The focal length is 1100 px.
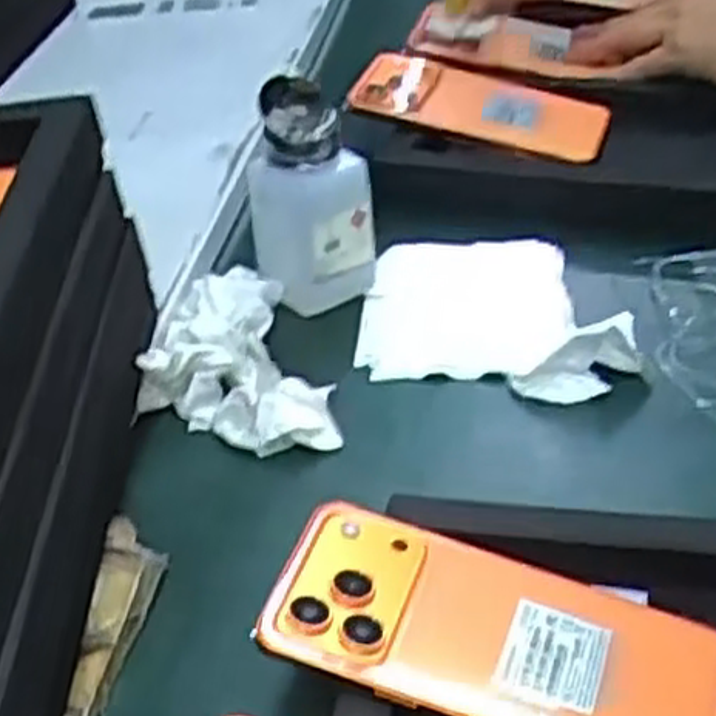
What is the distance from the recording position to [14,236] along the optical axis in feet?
1.471

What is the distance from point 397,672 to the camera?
14.84 inches

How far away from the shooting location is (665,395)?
0.542 metres

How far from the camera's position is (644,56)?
69.6 cm

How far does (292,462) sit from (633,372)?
0.177 m

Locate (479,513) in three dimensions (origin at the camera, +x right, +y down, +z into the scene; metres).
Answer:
(0.050, 0.065, 0.455)

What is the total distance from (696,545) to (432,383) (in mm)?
179

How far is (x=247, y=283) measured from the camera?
60.4cm

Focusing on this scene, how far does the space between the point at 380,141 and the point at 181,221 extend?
5.92 inches

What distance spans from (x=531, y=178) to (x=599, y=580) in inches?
11.54

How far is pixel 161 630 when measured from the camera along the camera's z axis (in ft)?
1.475

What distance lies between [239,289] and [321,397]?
0.087 metres

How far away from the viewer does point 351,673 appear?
378mm

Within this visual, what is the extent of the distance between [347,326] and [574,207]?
0.505 feet

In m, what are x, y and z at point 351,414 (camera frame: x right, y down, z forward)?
(-0.004, 0.029, 0.542)

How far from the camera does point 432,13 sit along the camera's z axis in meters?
0.726

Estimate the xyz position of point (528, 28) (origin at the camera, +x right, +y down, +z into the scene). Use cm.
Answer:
(10.6, -20.5, 72.9)

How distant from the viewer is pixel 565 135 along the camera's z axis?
68.4 centimetres
